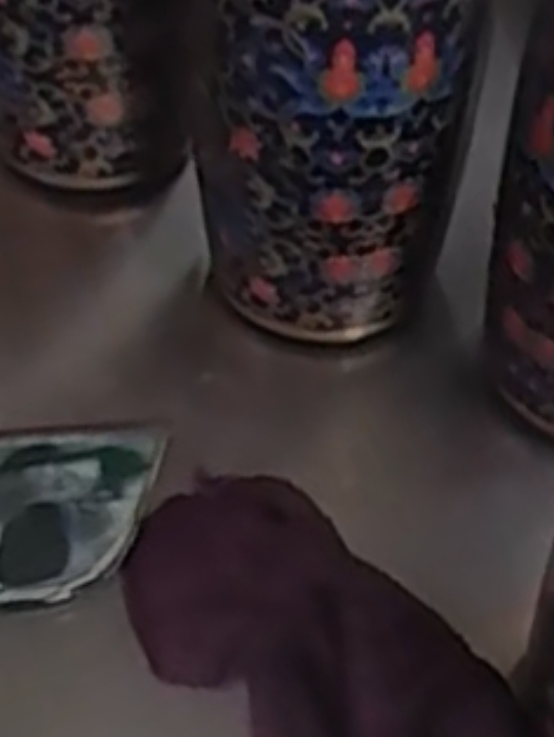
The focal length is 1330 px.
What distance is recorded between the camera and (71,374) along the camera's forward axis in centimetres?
45.7

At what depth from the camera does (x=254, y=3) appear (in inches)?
13.00

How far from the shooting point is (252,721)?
1.147 feet

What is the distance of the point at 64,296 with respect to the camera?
47.0cm

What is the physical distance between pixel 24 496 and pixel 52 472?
1.1 cm

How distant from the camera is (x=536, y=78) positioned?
327 mm

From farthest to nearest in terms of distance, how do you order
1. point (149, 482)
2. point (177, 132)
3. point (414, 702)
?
point (177, 132), point (149, 482), point (414, 702)

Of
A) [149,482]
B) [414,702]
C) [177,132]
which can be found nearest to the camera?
[414,702]

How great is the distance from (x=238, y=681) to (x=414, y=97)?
0.16m

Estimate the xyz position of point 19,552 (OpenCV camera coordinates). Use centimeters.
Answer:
(-7.0, 5.1, 37.3)

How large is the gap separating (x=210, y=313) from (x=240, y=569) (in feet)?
0.32

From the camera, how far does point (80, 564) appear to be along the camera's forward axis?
370mm

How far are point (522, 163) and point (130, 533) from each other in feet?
0.49

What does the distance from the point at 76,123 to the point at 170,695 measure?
0.19 metres

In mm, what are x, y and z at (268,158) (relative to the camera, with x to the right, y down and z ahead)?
(-2, -57, 367)

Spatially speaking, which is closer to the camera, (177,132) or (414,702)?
(414,702)

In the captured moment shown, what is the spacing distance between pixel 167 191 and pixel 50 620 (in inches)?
6.57

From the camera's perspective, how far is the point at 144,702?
359 mm

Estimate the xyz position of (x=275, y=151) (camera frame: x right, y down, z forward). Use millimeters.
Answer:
(0, -58, 364)

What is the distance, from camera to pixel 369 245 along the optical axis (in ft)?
1.27

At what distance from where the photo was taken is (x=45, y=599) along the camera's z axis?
1.203 feet

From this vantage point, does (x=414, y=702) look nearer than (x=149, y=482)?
Yes
